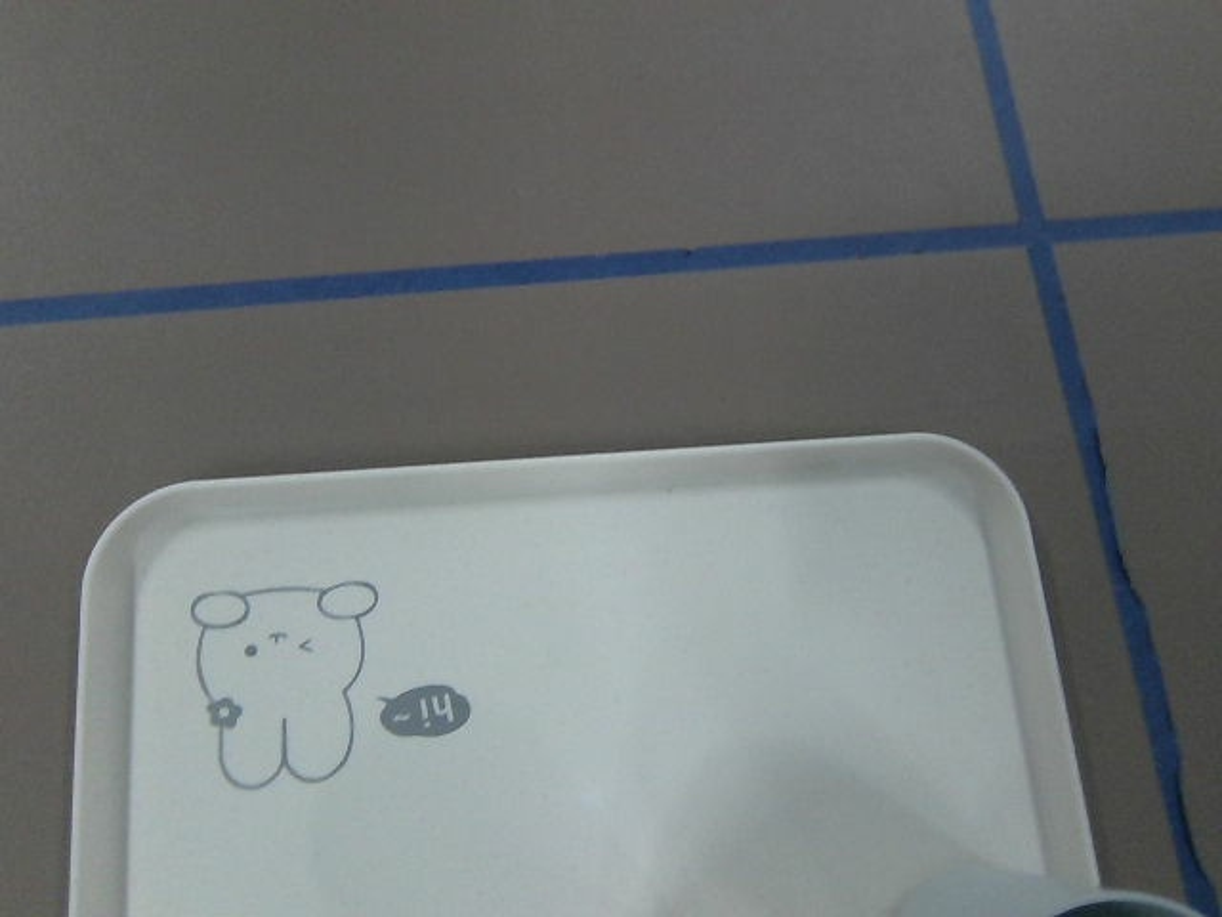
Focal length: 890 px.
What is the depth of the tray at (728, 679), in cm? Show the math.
Real span ≈ 31.6 cm
Edge pixels: (77, 726), (1056, 665)
Span in the image = sqrt((1056 - 77)^2 + (726 - 665)^2) = 981 px
Depth = focal length * real span / span in the image = 890 * 31.6 / 981 = 28.7 cm
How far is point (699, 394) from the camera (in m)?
0.317
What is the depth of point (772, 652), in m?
0.297
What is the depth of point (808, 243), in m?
0.332
